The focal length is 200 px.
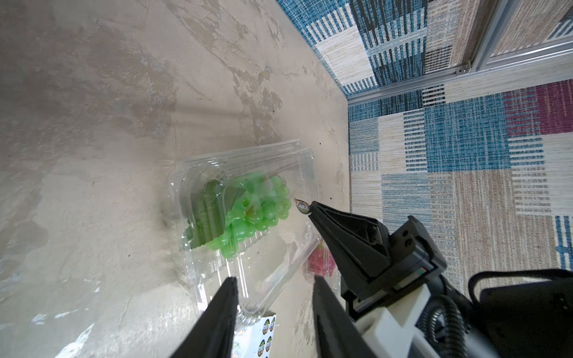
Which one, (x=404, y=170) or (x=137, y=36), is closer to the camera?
(x=137, y=36)

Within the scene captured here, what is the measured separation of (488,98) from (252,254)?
82.8cm

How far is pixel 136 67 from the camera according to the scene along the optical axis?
18.2 centimetres

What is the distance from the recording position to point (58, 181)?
13.9cm

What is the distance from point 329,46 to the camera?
1.847ft

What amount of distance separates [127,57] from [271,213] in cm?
20.2

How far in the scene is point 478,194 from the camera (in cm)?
60.9

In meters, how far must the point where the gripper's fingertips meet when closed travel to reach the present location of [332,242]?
0.117

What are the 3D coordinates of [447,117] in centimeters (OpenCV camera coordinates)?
(57.1, -17.6, 67.2)

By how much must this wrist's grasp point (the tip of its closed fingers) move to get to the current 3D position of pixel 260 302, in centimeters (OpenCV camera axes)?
(-2.5, 13.4, 21.1)

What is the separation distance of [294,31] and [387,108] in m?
0.523

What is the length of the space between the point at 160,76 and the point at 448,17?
650mm

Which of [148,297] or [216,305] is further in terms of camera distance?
[148,297]

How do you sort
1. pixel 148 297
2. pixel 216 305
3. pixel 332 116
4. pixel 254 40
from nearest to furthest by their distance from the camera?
pixel 216 305
pixel 148 297
pixel 254 40
pixel 332 116

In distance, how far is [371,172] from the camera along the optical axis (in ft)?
2.597

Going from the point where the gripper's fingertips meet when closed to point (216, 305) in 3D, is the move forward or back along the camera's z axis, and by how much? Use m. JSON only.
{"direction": "back", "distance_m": 0.020}

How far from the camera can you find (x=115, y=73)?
0.553 ft

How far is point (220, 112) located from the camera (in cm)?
26.0

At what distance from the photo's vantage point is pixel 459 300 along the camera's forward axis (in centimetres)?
18.7

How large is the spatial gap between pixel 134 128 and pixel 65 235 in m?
0.090

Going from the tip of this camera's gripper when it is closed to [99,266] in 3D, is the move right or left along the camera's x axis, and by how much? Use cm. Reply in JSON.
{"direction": "left", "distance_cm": 13.8}

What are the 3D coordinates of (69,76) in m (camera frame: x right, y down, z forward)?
(-0.151, -0.066, 0.146)

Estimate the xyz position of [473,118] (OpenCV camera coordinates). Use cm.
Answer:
(62.2, -16.2, 63.3)

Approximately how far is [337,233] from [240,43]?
0.915ft

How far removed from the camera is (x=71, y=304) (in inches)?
5.59

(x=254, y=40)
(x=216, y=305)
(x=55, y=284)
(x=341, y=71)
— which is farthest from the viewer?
(x=341, y=71)
